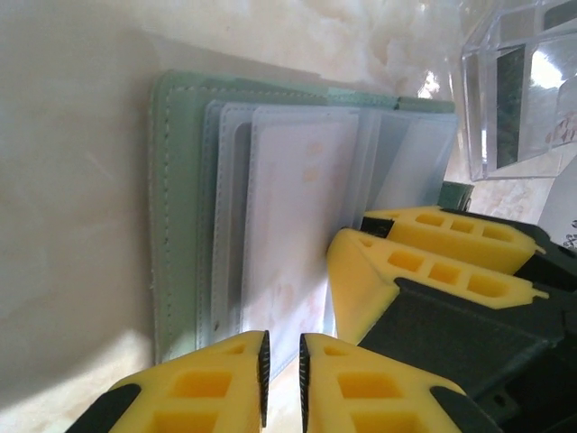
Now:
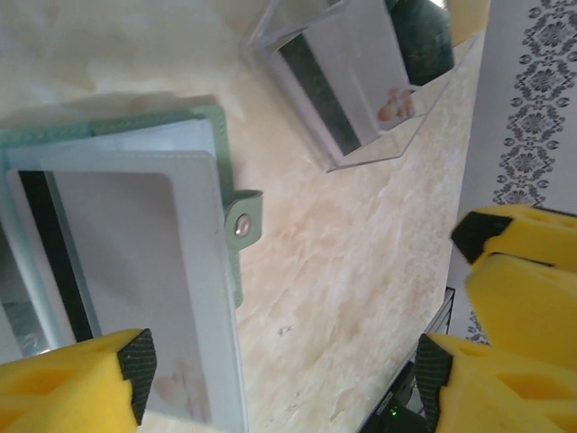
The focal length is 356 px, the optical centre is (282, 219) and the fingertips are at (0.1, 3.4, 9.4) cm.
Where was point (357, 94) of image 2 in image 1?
[540, 112]
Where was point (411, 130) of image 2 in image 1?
[572, 153]
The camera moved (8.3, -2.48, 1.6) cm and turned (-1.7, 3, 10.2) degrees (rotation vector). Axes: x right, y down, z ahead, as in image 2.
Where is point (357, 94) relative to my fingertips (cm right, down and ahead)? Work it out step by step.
Match in image 1: (540, 112)
Lens distortion: small
Corrected for the turn = (540, 112) rotated by (1.7, -3, -10.2) degrees = (492, 63)
Disparity in x = 492 - 357 = 135 px
Pixels from centre = 492 - 282 = 210 px
Depth = (focal length · move right - pixels from centre · move ahead) / disparity = (356 · 8.3 - 210 · 1.6) / 135 = (2954.8 - 336) / 135 = 2618.8 / 135 = 19.4 cm
Right of the camera = (x - centre x) · depth / focal length = (357 - 282) · 19.4 / 356 = 4.1 cm
Down from the camera = (y - centre y) · depth / focal length = (94 - 219) · 19.4 / 356 = -6.8 cm
Offset = (right, down, depth) - fingertips = (4.1, -6.8, 19.4) - (0.1, 3.4, 9.4) = (4.0, -10.2, 10.0) cm
If I closed now, would that point be between the fingertips? no
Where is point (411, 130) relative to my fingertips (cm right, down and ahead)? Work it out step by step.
Match in image 1: (572, 153)
Lens distortion: small
Corrected for the turn = (572, 153) rotated by (1.7, -3, -10.2) degrees = (528, 98)
Disparity in x = 528 - 411 = 117 px
Pixels from centre = 528 - 282 = 246 px
Depth = (focal length · move right - pixels from centre · move ahead) / disparity = (356 · 8.3 - 246 · 1.6) / 117 = (2954.8 - 393.6) / 117 = 2561.2 / 117 = 21.9 cm
Right of the camera = (x - centre x) · depth / focal length = (411 - 282) · 21.9 / 356 = 7.9 cm
Down from the camera = (y - centre y) · depth / focal length = (130 - 219) · 21.9 / 356 = -5.5 cm
Offset = (right, down, depth) - fingertips = (7.9, -5.5, 21.9) - (0.1, 3.4, 9.4) = (7.8, -8.9, 12.5) cm
If I closed now, would that point be between the fingertips? no
